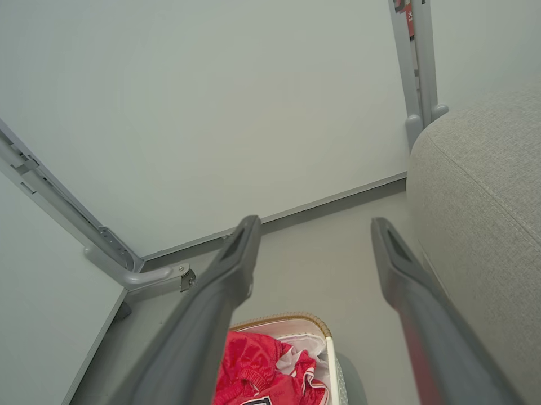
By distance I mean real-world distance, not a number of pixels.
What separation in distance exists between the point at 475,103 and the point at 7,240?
940 mm

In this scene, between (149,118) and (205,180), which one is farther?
(205,180)

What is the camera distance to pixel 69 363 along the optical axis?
674 mm

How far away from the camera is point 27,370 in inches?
23.48

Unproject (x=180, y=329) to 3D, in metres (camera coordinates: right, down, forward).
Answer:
(-0.021, 0.030, 0.068)

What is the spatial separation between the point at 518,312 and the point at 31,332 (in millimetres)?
856

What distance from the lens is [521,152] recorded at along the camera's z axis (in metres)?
0.258

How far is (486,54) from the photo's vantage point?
560 mm

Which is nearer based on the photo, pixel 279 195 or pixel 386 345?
pixel 386 345

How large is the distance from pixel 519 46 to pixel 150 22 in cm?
81.2

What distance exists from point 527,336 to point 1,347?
847 mm

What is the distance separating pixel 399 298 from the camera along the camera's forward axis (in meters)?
0.077

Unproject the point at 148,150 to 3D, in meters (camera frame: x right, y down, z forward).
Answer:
(-0.316, -0.136, 0.762)

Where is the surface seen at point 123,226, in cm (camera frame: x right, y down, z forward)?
(-45.5, 7.7, 91.8)

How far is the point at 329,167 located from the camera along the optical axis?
751 millimetres

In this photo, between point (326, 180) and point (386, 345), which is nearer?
point (386, 345)

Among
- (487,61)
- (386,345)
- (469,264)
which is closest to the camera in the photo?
(469,264)

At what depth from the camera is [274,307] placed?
678 millimetres

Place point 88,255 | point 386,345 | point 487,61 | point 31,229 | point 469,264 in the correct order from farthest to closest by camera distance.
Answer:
point 88,255, point 31,229, point 487,61, point 386,345, point 469,264

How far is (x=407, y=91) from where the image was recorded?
0.625m

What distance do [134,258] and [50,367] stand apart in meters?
0.386

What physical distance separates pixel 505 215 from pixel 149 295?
0.975 meters

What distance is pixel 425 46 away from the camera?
57.1 cm
